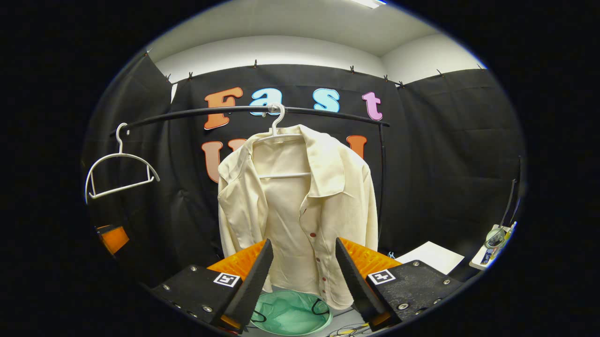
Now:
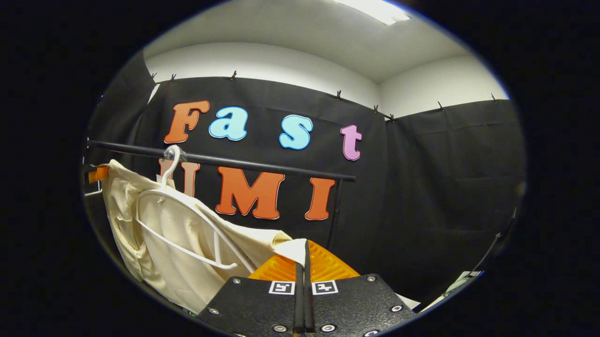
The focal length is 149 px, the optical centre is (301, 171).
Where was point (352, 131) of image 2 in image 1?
[371, 97]
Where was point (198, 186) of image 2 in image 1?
hidden
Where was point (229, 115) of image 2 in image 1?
[265, 95]
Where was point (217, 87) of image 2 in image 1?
[243, 75]
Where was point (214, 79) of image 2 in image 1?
[238, 69]
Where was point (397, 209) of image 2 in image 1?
[423, 162]
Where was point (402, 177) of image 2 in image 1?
[421, 133]
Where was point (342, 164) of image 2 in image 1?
[370, 125]
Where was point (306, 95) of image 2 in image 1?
[325, 71]
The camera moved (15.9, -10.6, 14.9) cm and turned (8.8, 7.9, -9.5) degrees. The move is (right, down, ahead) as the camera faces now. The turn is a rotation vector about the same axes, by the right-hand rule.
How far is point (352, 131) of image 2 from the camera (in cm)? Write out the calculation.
Same point in image 1: (371, 97)
Lens distortion: too large to triangulate
Depth ≈ 101.4 cm
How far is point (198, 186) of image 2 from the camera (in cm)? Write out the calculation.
Same point in image 1: hidden, so can't triangulate
Depth ≈ 70.1 cm
